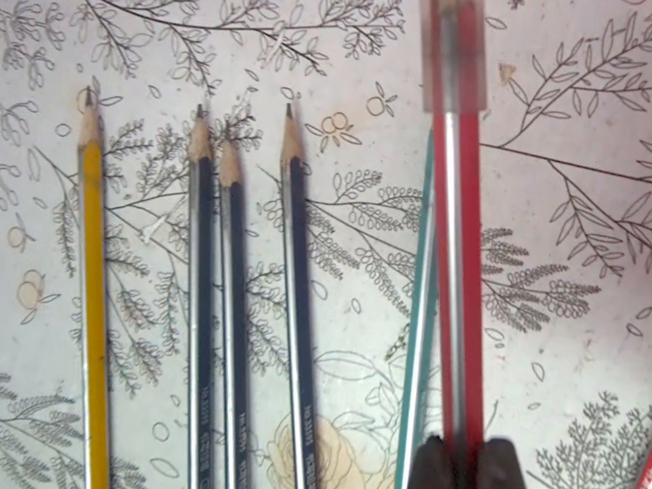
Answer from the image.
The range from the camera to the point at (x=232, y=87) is 19 cm.
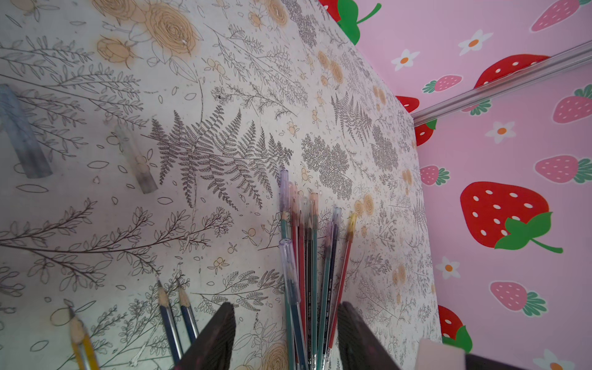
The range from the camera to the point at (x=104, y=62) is 15 cm.
